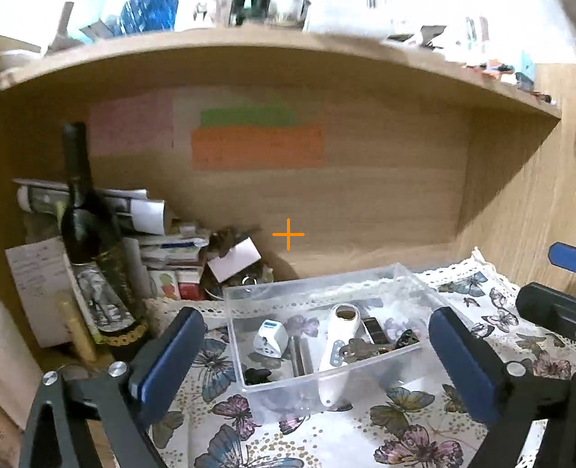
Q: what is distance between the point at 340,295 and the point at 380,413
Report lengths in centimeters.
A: 21.8cm
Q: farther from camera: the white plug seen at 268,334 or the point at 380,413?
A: the white plug seen at 268,334
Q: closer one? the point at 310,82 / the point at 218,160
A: the point at 310,82
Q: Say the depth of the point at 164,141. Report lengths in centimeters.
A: 37.6cm
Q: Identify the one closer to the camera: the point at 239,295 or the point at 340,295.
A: the point at 239,295
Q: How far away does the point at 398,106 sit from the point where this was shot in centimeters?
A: 41.6cm
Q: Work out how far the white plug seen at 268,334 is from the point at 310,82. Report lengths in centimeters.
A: 32.9cm
